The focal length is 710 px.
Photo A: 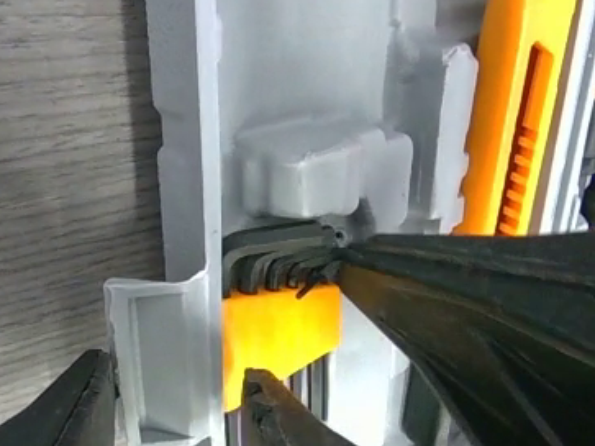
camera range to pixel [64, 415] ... 102 millimeters.
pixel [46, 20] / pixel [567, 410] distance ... 117 millimeters.
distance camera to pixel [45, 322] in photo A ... 142 millimeters.
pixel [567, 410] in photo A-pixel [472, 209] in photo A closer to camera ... Pixel [567, 410] in photo A.
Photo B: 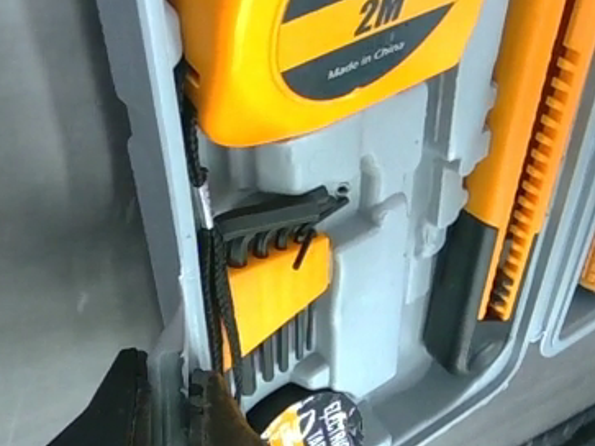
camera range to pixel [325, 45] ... 113 millimeters.
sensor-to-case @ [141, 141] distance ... 117 millimeters.
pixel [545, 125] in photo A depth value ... 197 millimeters.
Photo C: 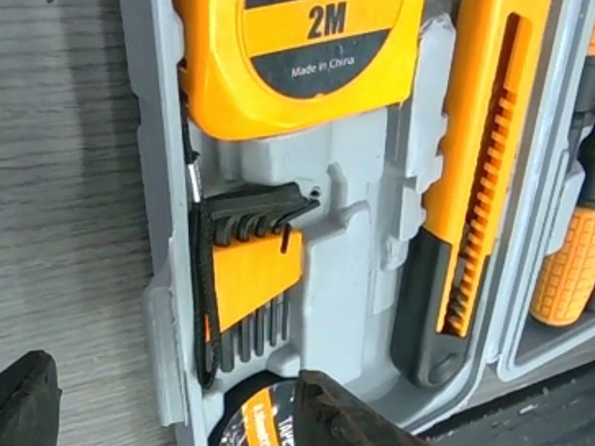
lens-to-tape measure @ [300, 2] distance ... 148 millimeters.
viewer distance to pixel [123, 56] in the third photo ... 158 millimeters.
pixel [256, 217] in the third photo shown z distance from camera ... 181 millimeters.
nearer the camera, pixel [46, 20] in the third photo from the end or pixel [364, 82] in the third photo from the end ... Pixel [46, 20] in the third photo from the end.
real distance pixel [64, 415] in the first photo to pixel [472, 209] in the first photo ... 129 millimeters.
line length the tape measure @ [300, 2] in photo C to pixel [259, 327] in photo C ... 89 millimeters.
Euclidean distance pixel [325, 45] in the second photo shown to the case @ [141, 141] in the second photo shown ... 33 millimeters.
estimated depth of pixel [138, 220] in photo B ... 149 millimeters.
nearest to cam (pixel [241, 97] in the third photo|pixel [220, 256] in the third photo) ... Pixel [241, 97] in the third photo.
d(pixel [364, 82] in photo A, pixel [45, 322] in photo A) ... 93 millimeters.
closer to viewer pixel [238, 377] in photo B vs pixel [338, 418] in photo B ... Pixel [238, 377] in photo B.
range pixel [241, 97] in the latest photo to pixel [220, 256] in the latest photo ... 44 millimeters.
